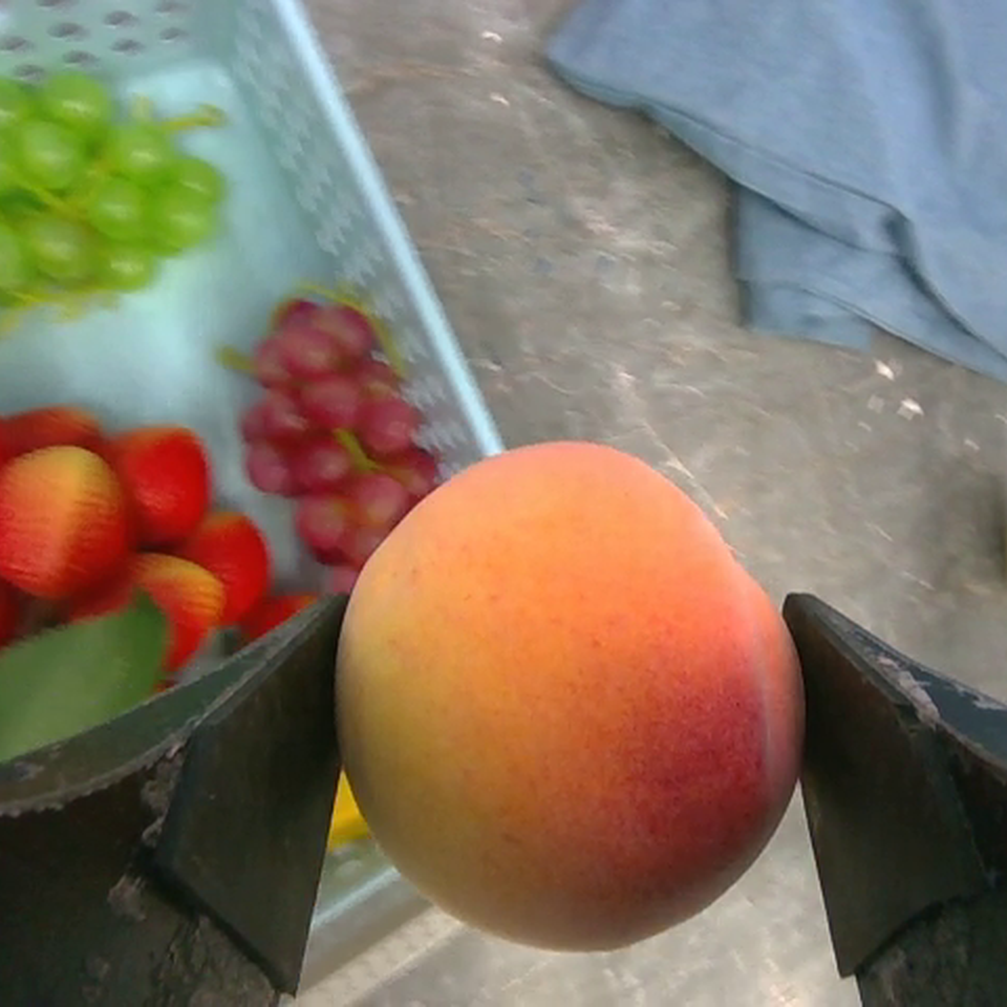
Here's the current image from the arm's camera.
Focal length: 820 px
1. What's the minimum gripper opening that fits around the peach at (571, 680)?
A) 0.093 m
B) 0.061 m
B
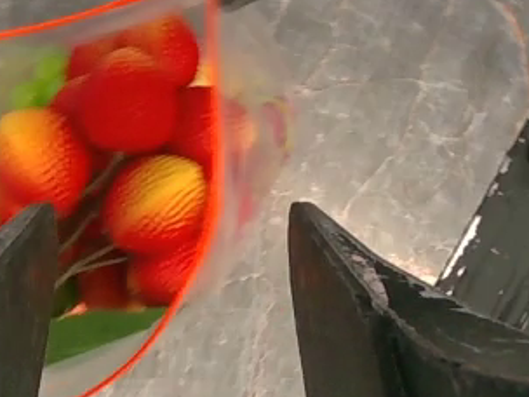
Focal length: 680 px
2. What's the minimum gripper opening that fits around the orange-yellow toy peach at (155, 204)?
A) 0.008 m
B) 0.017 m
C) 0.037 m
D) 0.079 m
C
